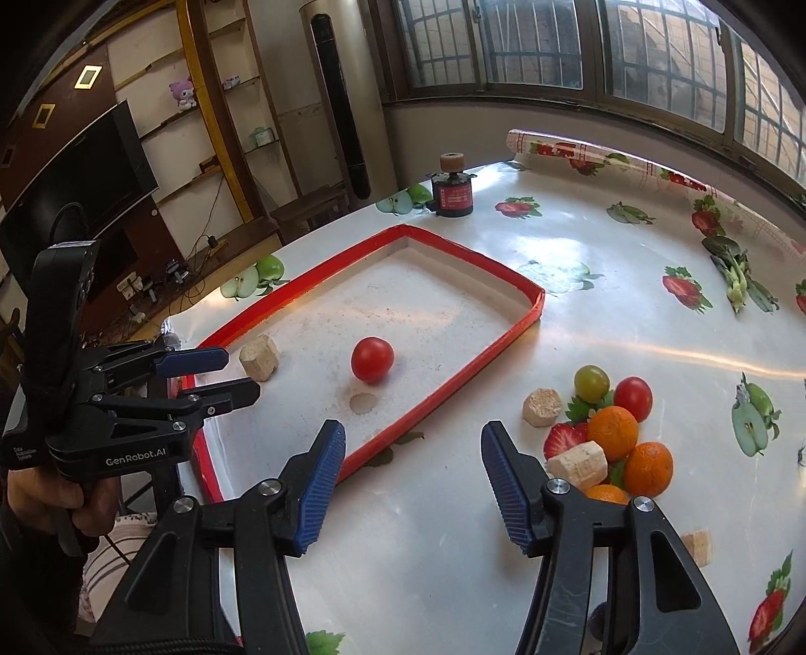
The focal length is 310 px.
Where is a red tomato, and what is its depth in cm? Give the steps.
Location: (372, 359)
Edges: (360, 380), (383, 339)
Size in the image = √((383 − 360)² + (380 − 339)²) = 47 px
True size ≈ 3.5 cm
Depth = focal length × true size / size in the image = 310 × 3.5 / 47 = 23.1 cm
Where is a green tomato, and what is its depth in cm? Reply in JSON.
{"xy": [592, 383], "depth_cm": 18.9}
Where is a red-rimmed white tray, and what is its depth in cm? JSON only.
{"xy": [454, 383], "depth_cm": 20.1}
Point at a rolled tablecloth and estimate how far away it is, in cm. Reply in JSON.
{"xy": [605, 156], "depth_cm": 37.4}
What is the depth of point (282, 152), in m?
1.614
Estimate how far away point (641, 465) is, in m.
0.138
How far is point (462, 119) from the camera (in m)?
1.362
